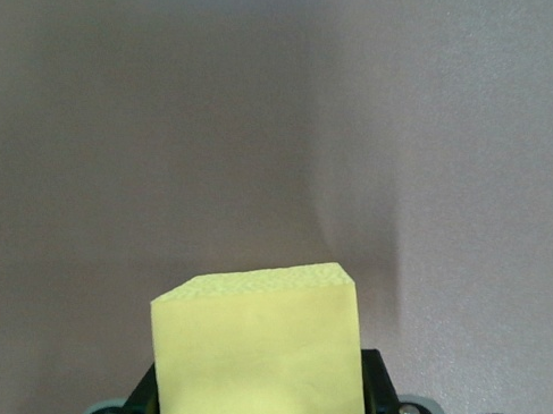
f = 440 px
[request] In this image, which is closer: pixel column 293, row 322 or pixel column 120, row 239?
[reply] pixel column 293, row 322
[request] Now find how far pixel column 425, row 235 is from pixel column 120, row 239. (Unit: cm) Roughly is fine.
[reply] 13cm
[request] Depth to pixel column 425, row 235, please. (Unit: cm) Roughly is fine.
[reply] 18cm
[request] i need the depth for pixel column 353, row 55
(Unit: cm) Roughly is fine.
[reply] 19cm
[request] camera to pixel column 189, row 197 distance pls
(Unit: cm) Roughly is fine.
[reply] 19cm
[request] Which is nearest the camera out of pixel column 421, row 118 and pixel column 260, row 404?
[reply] pixel column 260, row 404
